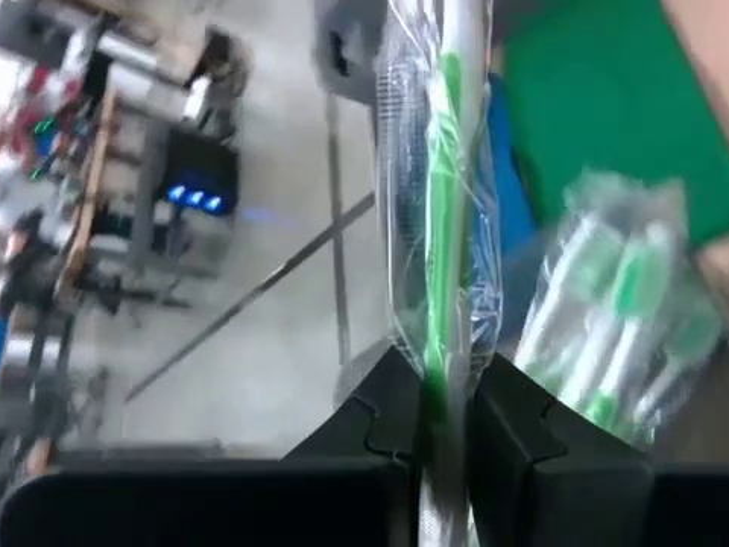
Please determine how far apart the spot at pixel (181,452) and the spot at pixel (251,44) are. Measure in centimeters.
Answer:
I'd say 298.9 centimeters.
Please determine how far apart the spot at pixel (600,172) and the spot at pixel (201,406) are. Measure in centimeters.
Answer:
I'd say 328.4 centimeters.
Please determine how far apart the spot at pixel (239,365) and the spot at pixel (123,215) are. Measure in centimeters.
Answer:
I'd say 129.0 centimeters.
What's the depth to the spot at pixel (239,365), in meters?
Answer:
Estimated at 2.831 meters.
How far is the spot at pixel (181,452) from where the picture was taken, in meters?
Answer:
Estimated at 2.769 meters.
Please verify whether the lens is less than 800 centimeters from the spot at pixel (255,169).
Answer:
Yes.
